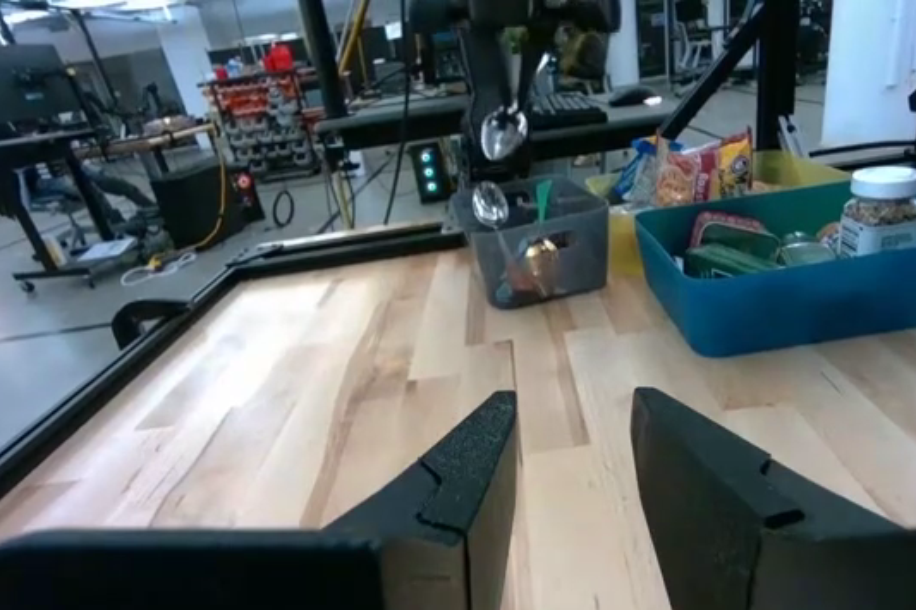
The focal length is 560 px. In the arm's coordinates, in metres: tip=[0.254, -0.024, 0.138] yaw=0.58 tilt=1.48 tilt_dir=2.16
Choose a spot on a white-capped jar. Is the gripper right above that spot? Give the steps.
White-capped jar: at (884, 212)
Where the gripper would land: below the picture
Offset right in the picture ≈ 0.241 m
Offset up in the picture ≈ 0.301 m
Picture right, in the arm's axes = (cos(yaw), sin(yaw)) = (cos(0.58), sin(0.58)) = (0.836, 0.548)
Picture up, in the arm's axes = (-sin(yaw), cos(yaw)) = (-0.548, 0.836)
Move = offset right × picture right + offset up × picture up = 0.241 × (0.836, 0.548) + 0.301 × (-0.548, 0.836) = (0.037, 0.384) m
Target = tip + move = (0.254, -0.024) + (0.037, 0.384) = (0.291, 0.360) m
Distance to move = √(0.037² + 0.384²) = 0.386 m
Lined up (within 0.02 m)? 0.386 ≥ 0.02, so no
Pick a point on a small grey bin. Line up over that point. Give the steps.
Small grey bin: at (525, 280)
Where the gripper would land: below the picture
Offset right in the picture ≈ -0.028 m
Offset up in the picture ≈ 0.407 m
Picture right, in the arm's axes = (cos(yaw), sin(yaw)) = (cos(0.58), sin(0.58)) = (0.836, 0.548)
Picture up, in the arm's axes = (-sin(yaw), cos(yaw)) = (-0.548, 0.836)
Move = offset right × picture right + offset up × picture up = -0.028 × (0.836, 0.548) + 0.407 × (-0.548, 0.836) = (-0.246, 0.325) m
Target = tip + move = (0.254, -0.024) + (-0.246, 0.325) = (0.008, 0.301) m
Distance to move = √((-0.246)² + 0.325²) = 0.408 m
Lined up before the move (within 0.02 m)? 0.408 ≥ 0.02, so no
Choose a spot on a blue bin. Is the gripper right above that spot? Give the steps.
Blue bin: at (796, 306)
Where the gripper would land: below the picture
Offset right in the picture ≈ 0.168 m
Offset up in the picture ≈ 0.267 m
Picture right, in the arm's axes = (cos(yaw), sin(yaw)) = (cos(0.58), sin(0.58)) = (0.836, 0.548)
Picture up, in the arm's axes = (-sin(yaw), cos(yaw)) = (-0.548, 0.836)
Move = offset right × picture right + offset up × picture up = 0.168 × (0.836, 0.548) + 0.267 × (-0.548, 0.836) = (-0.006, 0.315) m
Target = tip + move = (0.254, -0.024) + (-0.006, 0.315) = (0.248, 0.291) m
Distance to move = √((-0.006)² + 0.315²) = 0.315 m
Lined up (within 0.02 m)? 0.315 ≥ 0.02, so no
